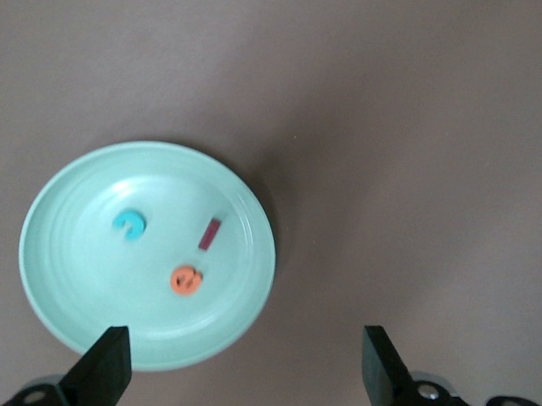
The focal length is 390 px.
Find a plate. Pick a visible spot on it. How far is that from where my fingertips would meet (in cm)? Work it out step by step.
Where the fingertips would meet: pixel (248, 333), depth ≈ 16.4 cm
Plate: pixel (67, 293), depth ≈ 32.2 cm
Forward = object depth - fingertip depth = 32.2 - 16.4 = 15.8 cm
Right of the fingertips ≈ -15.9 cm
Down from the fingertips ≈ 2.7 cm
Straight-line distance = sqrt(forward^2 + right^2 + down^2) = sqrt(15.8^2 + (-15.9)^2 + 2.7^2) = 22.6 cm
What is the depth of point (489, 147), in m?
0.363
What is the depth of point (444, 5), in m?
0.326
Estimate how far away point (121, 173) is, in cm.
30.8
